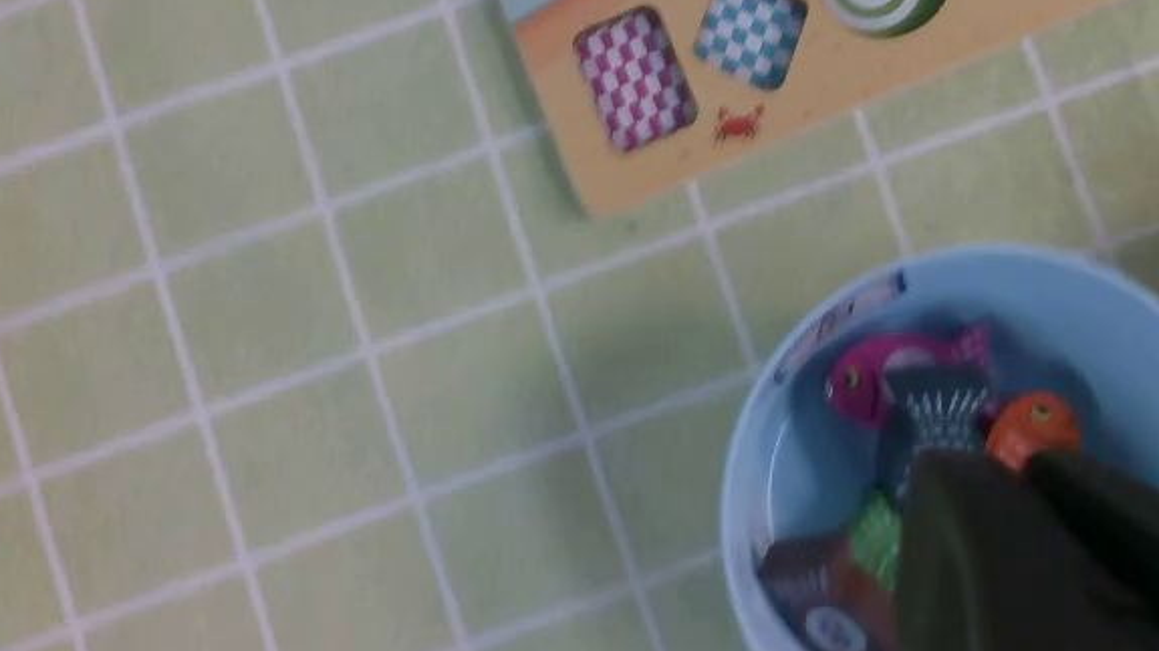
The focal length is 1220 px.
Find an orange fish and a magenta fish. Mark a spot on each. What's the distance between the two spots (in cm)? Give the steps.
Orange fish: at (1039, 420), depth ~ 30.3 cm
Magenta fish: at (859, 394), depth ~ 30.7 cm
Gap in the image plane ~ 4.3 cm
Depth gap = 30.7 - 30.3 = 0.4 cm
Distance = sqrt(gap in the image plane**2 + depth gap**2) = sqrt(4.3**2 + 0.4**2) = 4.3 cm
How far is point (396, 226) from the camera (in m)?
0.33
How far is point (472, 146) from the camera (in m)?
0.33
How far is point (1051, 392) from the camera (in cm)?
31.4
